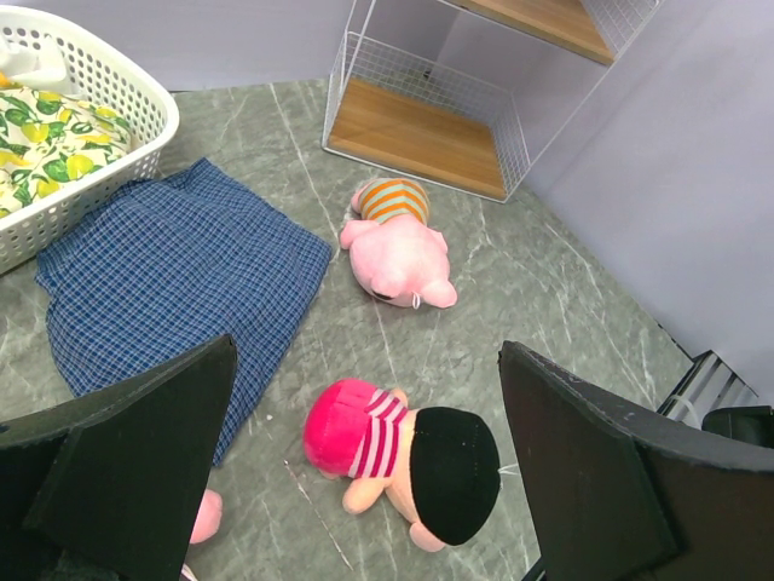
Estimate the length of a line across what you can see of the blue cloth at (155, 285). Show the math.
Actual size ≈ 22.3 cm
Endpoints: (66, 236), (282, 355)
Size in the image = sqrt((282 - 66)^2 + (355 - 236)^2) = 247 px
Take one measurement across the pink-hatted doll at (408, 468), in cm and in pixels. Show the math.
Actual size ≈ 16.8 cm
Endpoints: (304, 436), (495, 496)
Size in the image = sqrt((495 - 304)^2 + (496 - 436)^2) = 200 px
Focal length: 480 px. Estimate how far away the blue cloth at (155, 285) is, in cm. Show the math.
Distance from the camera = focal length * actual size / size in the image = 480 * 22.3 / 247 = 43.3 cm
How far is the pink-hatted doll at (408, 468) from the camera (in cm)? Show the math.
Distance from the camera = focal length * actual size / size in the image = 480 * 16.8 / 200 = 40.3 cm
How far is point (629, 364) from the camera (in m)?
0.660
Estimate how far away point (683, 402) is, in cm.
65.6
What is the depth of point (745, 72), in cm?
59.0
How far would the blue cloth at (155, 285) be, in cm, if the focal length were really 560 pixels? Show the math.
Distance from the camera = focal length * actual size / size in the image = 560 * 22.3 / 247 = 50.6 cm
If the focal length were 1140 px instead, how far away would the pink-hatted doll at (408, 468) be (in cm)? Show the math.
Distance from the camera = focal length * actual size / size in the image = 1140 * 16.8 / 200 = 95.8 cm
